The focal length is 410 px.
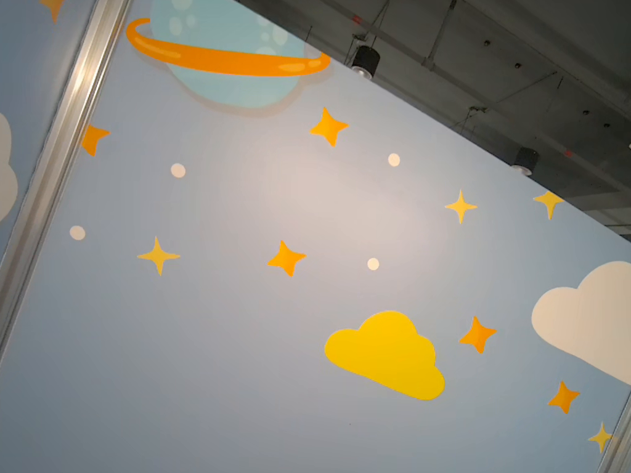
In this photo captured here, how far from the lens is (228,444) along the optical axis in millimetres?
682

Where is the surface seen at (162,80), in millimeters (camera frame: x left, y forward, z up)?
(224, 649, 210)

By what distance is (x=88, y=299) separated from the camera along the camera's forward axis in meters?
0.634

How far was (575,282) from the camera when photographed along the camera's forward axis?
80.5 centimetres

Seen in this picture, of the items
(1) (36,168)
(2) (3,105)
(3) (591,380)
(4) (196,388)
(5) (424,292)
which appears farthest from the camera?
(3) (591,380)

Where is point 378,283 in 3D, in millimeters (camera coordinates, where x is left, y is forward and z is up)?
(-111, 723, -82)

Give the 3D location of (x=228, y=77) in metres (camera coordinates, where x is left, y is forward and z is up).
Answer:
(0.132, 0.667, 0.221)

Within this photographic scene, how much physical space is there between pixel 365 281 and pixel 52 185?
491mm

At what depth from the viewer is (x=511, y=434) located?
2.582 ft

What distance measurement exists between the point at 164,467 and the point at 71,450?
0.468 ft

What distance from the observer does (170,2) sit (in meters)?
0.650

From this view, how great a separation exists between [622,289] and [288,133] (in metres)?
0.739

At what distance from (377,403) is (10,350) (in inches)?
23.29

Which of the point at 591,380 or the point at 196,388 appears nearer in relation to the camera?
the point at 196,388

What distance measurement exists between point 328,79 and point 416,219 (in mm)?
262

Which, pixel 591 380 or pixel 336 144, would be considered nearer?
pixel 336 144

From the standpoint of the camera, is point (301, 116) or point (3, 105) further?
point (301, 116)

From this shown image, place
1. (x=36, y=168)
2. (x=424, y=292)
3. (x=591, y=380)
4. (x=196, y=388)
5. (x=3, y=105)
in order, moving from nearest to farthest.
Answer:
1. (x=3, y=105)
2. (x=36, y=168)
3. (x=196, y=388)
4. (x=424, y=292)
5. (x=591, y=380)

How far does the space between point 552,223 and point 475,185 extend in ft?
0.598

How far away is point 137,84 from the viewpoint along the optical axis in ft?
2.106

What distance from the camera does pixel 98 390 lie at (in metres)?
0.641

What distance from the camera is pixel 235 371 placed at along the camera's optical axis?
0.679m

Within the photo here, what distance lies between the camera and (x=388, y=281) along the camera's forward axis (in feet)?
2.385
